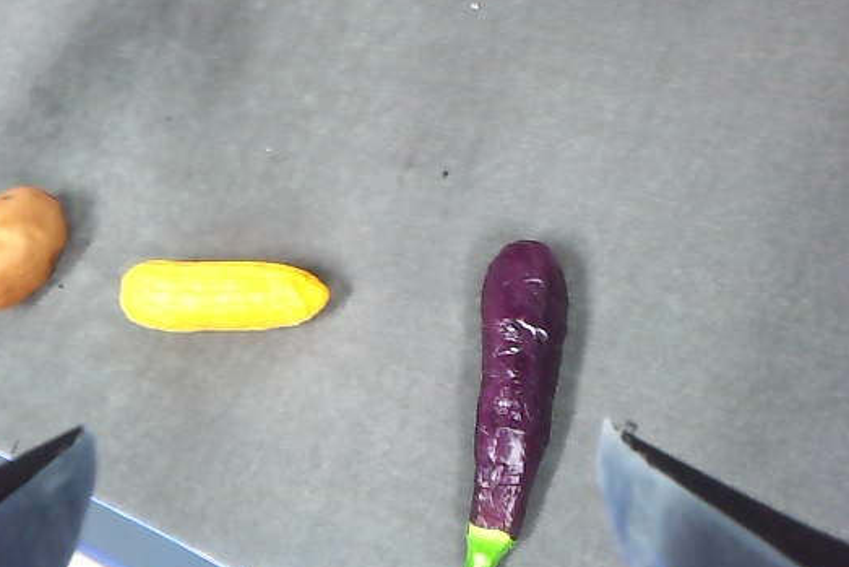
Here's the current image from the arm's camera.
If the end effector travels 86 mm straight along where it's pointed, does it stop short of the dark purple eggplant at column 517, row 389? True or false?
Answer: true
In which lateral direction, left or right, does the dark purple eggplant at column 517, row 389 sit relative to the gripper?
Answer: The answer is right.
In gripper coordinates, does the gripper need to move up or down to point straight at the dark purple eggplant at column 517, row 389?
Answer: Shift down.
